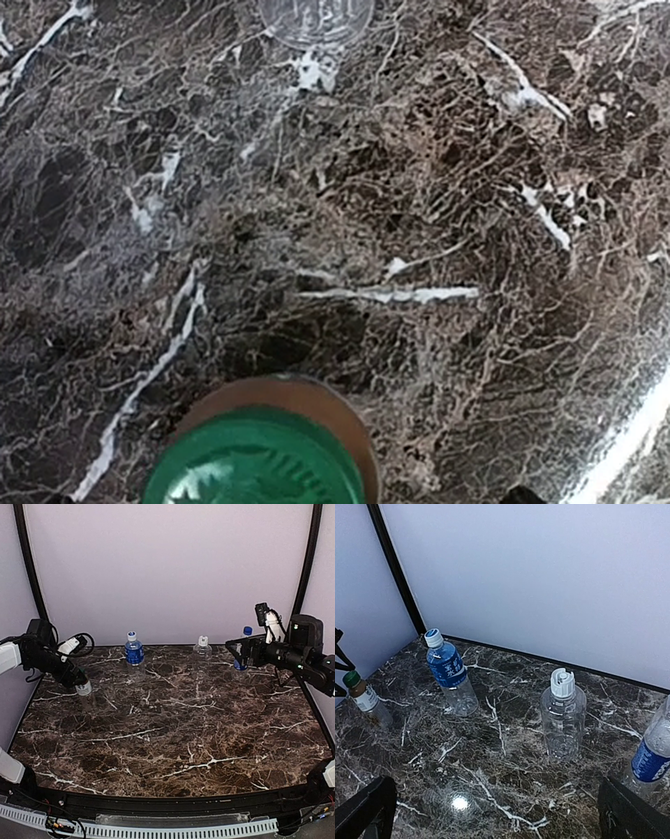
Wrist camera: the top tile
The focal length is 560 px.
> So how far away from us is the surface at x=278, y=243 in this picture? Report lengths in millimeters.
268 mm
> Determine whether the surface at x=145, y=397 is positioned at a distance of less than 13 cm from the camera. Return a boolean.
false
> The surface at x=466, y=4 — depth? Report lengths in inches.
11.7 in
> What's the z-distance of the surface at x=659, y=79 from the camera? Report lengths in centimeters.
29.0 cm
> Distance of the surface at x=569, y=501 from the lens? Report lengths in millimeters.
242 mm
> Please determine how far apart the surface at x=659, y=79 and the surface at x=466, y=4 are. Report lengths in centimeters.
12.7 cm
